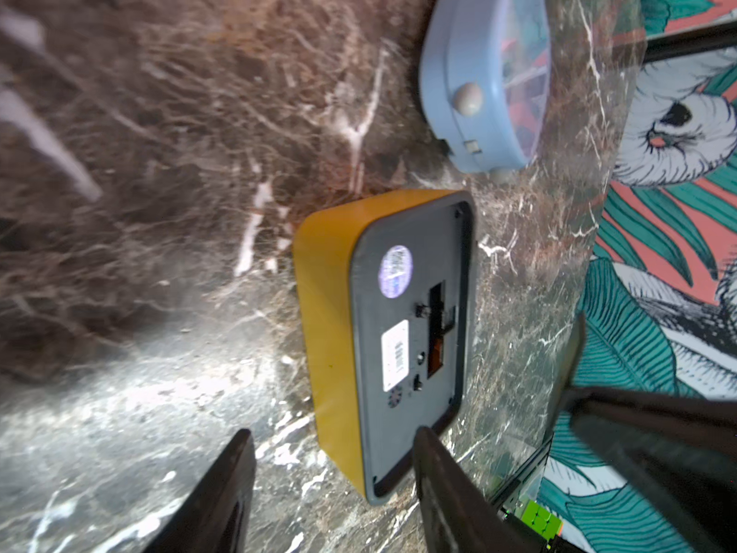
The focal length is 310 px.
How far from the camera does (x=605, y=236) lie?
684 millimetres

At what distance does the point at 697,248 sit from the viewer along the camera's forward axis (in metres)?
0.61

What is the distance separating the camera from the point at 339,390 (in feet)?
0.49

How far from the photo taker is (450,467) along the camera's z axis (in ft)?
0.26

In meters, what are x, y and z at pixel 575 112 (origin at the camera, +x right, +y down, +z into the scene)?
(0.244, -0.185, 0.400)

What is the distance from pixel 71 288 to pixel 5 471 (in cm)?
5.6

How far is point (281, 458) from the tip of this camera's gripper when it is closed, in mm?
93

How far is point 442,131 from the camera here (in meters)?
0.18

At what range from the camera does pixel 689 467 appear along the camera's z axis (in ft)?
0.37

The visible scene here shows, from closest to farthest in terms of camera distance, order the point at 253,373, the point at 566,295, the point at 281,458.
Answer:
the point at 253,373 < the point at 281,458 < the point at 566,295

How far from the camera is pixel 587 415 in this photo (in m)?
0.12

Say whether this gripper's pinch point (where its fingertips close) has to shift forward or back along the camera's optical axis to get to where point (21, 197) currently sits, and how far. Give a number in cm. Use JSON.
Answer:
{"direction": "back", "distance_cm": 2.2}

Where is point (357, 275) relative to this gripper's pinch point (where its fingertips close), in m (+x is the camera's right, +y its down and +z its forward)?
(0.007, -0.049, 0.024)

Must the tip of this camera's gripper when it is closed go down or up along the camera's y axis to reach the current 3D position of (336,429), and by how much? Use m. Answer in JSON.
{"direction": "down", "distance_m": 0.027}

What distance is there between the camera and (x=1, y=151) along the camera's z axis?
0.07 meters

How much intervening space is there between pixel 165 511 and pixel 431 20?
255 millimetres

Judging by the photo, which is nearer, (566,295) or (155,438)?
(155,438)

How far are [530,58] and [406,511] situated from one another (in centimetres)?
35.2

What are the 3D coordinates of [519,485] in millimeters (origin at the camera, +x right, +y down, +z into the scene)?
(248, 328, 566)

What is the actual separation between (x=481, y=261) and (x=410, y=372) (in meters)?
0.16

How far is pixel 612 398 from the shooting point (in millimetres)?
126

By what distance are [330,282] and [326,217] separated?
0.03 meters

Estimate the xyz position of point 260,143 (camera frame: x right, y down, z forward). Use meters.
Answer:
(-0.045, -0.051, 0.122)

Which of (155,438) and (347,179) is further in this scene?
(347,179)

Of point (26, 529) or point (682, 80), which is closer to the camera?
point (26, 529)

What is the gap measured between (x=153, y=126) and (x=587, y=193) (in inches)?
23.27

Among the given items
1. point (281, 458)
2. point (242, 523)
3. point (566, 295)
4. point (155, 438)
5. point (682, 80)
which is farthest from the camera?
point (682, 80)
